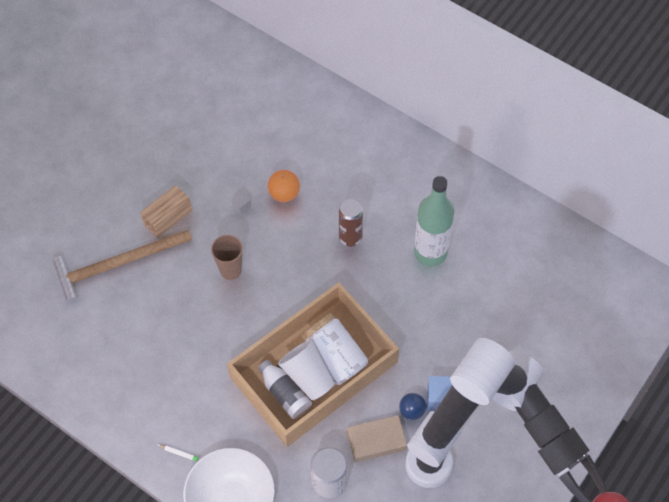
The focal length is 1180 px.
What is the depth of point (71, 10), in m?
2.99
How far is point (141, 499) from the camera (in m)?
3.29
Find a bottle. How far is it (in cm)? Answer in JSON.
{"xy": [434, 225], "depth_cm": 247.9}
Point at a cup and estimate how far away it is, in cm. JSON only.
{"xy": [307, 370], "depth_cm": 239.5}
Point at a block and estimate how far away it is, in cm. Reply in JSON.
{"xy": [166, 211], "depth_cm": 265.2}
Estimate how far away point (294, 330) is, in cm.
255.9
